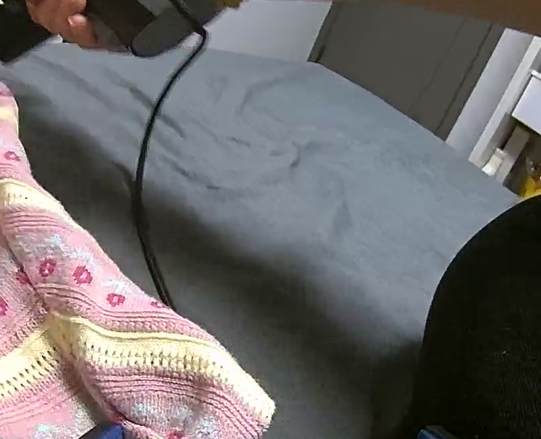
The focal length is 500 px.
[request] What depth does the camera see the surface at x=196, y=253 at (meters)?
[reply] 0.259
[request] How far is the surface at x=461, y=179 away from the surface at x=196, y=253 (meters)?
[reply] 0.480
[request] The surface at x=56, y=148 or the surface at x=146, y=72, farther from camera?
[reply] surface at x=146, y=72
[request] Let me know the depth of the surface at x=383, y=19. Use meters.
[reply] 2.364
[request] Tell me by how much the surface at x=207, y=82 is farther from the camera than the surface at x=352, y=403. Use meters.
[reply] 0.323
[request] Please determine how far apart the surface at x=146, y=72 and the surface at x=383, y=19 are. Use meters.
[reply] 2.180
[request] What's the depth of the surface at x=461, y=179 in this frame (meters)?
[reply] 0.634
